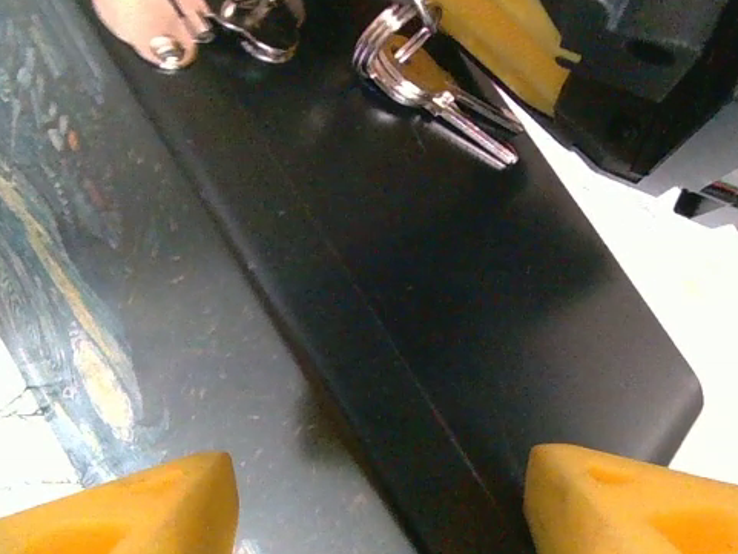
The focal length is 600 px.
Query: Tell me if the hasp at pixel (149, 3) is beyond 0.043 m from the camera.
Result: yep
